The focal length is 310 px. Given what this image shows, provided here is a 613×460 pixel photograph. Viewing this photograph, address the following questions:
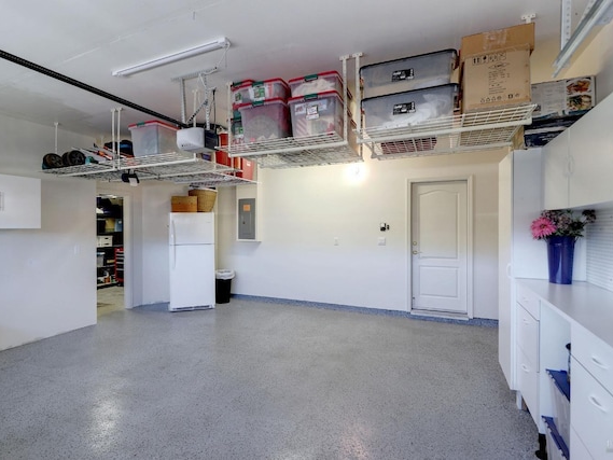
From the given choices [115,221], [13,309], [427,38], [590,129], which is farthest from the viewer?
[115,221]

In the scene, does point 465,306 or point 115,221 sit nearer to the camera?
point 465,306

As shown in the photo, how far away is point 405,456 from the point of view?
1909 mm

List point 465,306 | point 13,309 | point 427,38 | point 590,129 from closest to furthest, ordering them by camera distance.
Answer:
point 590,129 → point 427,38 → point 13,309 → point 465,306

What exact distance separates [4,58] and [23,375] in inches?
111

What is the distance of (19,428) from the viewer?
2.16 metres

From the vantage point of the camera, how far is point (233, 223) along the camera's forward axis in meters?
6.08

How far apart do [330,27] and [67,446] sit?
3240 millimetres

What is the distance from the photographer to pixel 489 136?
2437 mm

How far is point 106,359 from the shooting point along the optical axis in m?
3.28

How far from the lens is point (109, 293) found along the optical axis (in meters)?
6.64

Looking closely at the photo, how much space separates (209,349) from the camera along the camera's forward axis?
3.54 m

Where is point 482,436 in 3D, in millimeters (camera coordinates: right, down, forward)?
(1156, 1365, 2078)

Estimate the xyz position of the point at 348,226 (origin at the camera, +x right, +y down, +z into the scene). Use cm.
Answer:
(68, -5, 510)

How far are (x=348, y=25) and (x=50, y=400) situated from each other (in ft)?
12.0

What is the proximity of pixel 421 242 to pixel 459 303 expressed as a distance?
1012mm

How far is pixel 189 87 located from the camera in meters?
2.94

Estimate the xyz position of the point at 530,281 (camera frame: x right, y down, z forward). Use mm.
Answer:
(1660, 384, 2346)

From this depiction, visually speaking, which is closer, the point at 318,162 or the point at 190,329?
the point at 318,162

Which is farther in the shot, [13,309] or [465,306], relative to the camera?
[465,306]

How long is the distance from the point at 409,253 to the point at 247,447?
3526mm

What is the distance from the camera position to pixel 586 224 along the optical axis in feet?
7.55

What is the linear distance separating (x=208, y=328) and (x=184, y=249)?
150 centimetres
